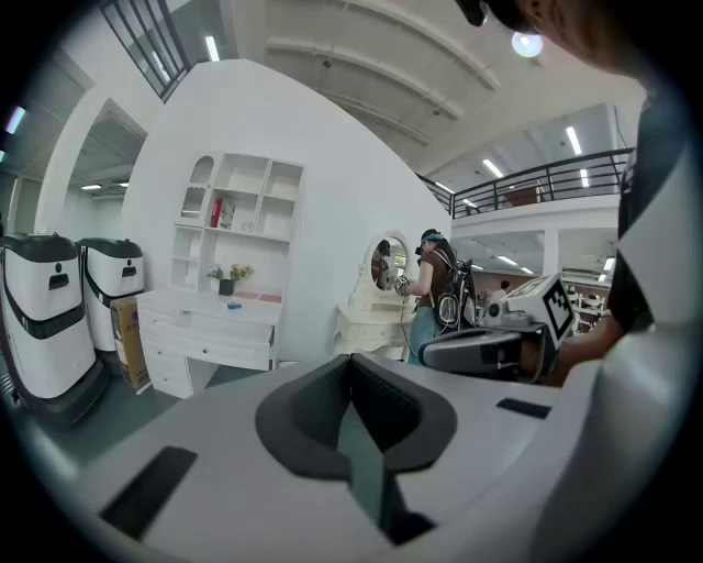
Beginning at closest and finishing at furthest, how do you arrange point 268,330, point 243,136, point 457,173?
point 268,330 < point 243,136 < point 457,173

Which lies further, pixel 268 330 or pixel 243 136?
pixel 243 136

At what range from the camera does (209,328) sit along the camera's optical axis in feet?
2.76

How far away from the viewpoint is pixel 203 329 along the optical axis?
31.95 inches

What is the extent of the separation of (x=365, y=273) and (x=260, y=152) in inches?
61.34

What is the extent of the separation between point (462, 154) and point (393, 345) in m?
5.24

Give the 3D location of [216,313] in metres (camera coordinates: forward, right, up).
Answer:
(0.804, -0.770, -0.212)

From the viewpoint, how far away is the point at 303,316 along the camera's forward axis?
152.6cm

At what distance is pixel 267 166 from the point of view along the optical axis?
1.10 meters

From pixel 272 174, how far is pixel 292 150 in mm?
334

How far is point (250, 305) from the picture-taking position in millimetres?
1104

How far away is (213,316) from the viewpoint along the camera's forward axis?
780 mm

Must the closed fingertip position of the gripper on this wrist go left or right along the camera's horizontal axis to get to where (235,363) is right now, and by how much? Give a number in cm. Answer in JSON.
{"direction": "left", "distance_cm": 56.3}

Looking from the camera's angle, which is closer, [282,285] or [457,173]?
[282,285]

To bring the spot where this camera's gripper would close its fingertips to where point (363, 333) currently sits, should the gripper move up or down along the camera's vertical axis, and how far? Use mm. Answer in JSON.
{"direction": "down", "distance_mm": 380}

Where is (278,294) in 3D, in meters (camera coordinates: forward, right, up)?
(1.452, -0.652, -0.152)

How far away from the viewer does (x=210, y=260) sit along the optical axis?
1.19 metres

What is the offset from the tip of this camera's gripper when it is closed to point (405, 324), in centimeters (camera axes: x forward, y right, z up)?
(124.1, 47.7, -35.3)

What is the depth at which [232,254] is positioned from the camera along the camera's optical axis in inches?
51.32

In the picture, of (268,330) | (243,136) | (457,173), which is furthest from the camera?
(457,173)

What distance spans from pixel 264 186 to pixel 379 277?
1.36 metres

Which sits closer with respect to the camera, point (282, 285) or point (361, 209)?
point (282, 285)

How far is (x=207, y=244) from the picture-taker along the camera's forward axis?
109.9 cm

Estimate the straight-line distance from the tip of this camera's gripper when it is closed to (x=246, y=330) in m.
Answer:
1.07

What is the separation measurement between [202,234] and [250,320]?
828 millimetres

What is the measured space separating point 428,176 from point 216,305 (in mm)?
6262

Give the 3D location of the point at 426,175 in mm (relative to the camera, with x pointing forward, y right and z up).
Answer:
(4652, 2542, 3365)
